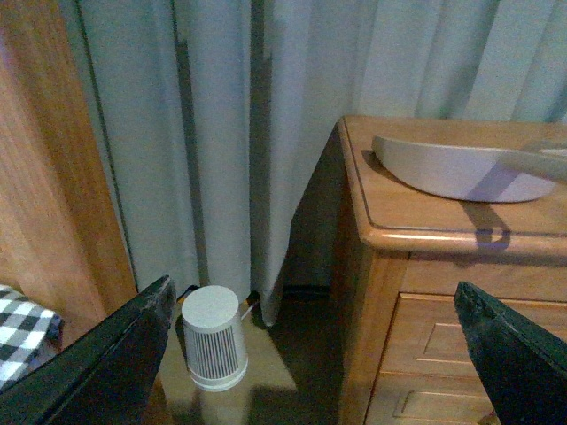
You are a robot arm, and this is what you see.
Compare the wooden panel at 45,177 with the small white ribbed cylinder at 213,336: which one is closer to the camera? The wooden panel
